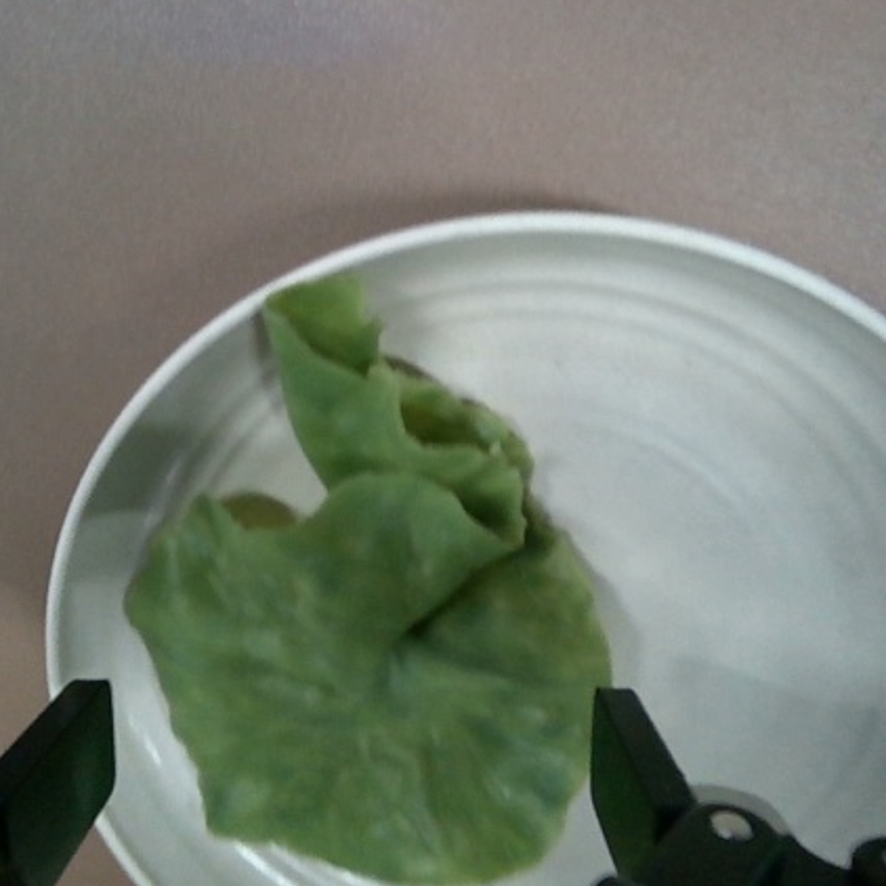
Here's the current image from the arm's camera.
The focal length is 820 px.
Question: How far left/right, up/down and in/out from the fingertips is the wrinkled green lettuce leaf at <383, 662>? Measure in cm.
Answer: The move is 0.6 cm to the right, 1.2 cm up and 0.4 cm forward.

